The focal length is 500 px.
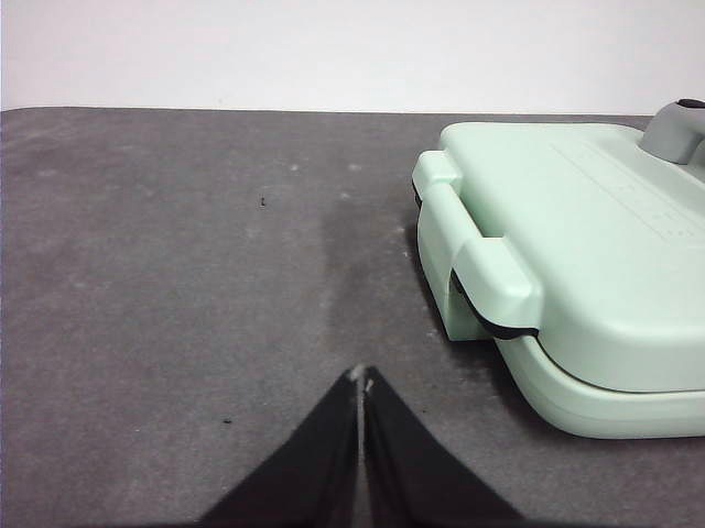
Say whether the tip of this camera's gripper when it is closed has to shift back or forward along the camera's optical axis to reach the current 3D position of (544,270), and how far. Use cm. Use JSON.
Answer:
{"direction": "forward", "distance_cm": 10.5}

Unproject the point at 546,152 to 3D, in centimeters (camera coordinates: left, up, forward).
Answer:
(-12.5, 7.5, 33.7)

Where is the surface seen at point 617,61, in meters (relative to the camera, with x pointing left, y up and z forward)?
(-0.361, 0.287, 0.708)

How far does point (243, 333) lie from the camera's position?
310mm

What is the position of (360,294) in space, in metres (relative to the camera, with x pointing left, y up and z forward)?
(0.000, -0.021, 0.349)

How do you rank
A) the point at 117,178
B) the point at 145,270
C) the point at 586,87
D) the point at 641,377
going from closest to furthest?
the point at 641,377 → the point at 145,270 → the point at 117,178 → the point at 586,87

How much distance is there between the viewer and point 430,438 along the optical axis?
88 millimetres

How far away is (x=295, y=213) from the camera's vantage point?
17.54 inches

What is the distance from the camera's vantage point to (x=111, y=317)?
317mm

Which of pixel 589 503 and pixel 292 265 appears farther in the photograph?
pixel 292 265

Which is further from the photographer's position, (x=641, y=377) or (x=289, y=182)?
(x=289, y=182)

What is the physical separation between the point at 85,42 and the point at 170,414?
1.857ft

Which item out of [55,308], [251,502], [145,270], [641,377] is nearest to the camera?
[251,502]

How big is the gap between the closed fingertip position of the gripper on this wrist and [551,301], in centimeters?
12.5

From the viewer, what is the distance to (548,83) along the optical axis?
2.345 ft

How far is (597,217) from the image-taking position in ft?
0.855

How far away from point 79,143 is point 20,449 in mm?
428

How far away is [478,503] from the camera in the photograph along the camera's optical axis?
0.069 m

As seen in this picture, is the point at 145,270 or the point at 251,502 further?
the point at 145,270

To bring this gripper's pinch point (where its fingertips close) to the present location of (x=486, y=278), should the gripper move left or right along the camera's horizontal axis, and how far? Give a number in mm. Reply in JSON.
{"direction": "right", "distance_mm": 59}

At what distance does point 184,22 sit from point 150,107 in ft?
0.396

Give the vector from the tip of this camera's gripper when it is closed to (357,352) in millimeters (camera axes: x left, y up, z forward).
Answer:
(3, -24, 178)

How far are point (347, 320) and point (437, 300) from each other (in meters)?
0.060

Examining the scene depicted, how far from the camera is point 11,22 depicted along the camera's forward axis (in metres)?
0.604

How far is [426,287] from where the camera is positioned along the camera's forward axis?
0.359 m

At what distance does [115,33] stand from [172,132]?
150mm

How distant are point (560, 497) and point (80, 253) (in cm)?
35.4
